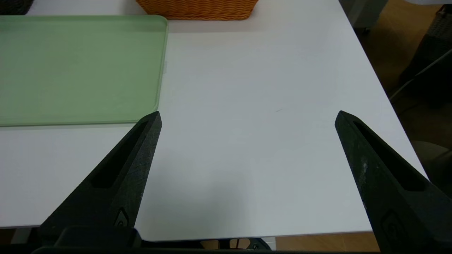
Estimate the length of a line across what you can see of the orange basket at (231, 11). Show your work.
True span ~ 22.5 cm
Opposite edges: (144, 10), (252, 10)
Span in the image = 252 - 144 = 108 px
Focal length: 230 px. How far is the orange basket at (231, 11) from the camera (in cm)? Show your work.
Distance from the camera = focal length * true span / span in the image = 230 * 22.5 / 108 = 47.9 cm
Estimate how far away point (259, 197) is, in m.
0.307
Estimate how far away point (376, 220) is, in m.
0.081
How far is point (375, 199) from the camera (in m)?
0.082
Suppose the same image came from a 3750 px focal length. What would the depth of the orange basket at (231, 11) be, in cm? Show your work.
Distance from the camera = focal length * true span / span in the image = 3750 * 22.5 / 108 = 781.2 cm
